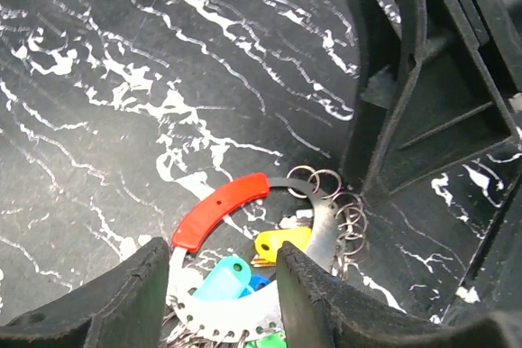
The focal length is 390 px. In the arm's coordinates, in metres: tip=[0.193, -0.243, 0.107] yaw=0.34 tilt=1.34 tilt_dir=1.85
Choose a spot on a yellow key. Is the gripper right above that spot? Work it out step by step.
Yellow key: pixel (264, 260)
Spot straight below the gripper: (189, 294)
Offset right in the picture ≈ 0.046 m
Offset up in the picture ≈ 0.024 m
Picture right, in the arm's axes = (cos(yaw), sin(yaw)) = (cos(0.34), sin(0.34)) = (0.943, 0.333)
Picture up, in the arm's axes = (-sin(yaw), cos(yaw)) = (-0.333, 0.943)
Move = offset right × picture right + offset up × picture up = 0.046 × (0.943, 0.333) + 0.024 × (-0.333, 0.943) = (0.035, 0.038) m
New position = tip + move = (0.193, -0.243) + (0.035, 0.038) = (0.228, -0.205) m
Length of the move = √(0.035² + 0.038²) = 0.052 m
Lined up (within 0.02 m)? 0.052 ≥ 0.02, so no
